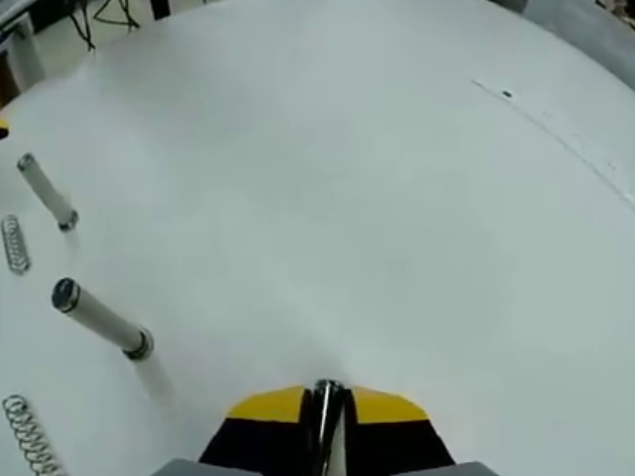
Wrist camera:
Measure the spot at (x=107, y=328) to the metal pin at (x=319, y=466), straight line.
~3.7 in
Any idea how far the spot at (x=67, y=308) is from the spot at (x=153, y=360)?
~2.1 in
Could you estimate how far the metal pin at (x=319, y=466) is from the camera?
~3.6 in
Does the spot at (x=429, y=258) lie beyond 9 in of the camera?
no
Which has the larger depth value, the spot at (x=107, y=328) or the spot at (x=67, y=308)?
the spot at (x=107, y=328)
